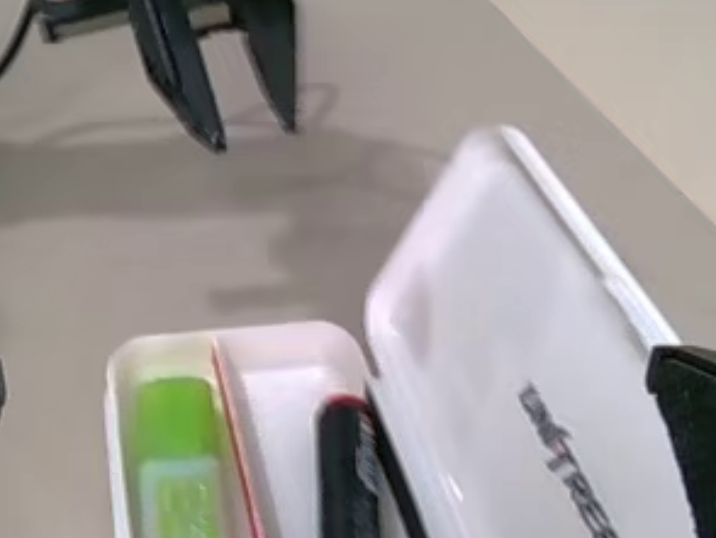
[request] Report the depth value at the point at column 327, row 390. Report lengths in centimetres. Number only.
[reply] 33.3
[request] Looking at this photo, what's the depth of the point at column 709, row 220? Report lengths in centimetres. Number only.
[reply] 44.7
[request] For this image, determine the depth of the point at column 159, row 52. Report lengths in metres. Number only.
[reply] 0.298
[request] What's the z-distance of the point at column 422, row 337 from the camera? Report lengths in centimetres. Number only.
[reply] 30.7
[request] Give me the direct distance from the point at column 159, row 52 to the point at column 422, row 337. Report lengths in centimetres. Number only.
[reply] 12.2
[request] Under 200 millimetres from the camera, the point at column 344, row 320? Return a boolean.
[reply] False
